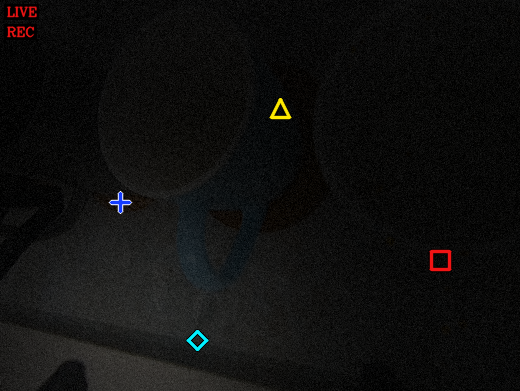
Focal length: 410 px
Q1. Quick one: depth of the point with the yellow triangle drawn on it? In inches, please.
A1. 7.6 inches.

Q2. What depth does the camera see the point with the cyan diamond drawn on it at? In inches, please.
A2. 11.1 inches.

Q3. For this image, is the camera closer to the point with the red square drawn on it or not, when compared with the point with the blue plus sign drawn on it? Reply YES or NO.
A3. YES.

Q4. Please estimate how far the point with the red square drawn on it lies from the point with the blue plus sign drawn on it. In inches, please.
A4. 9.6 inches.

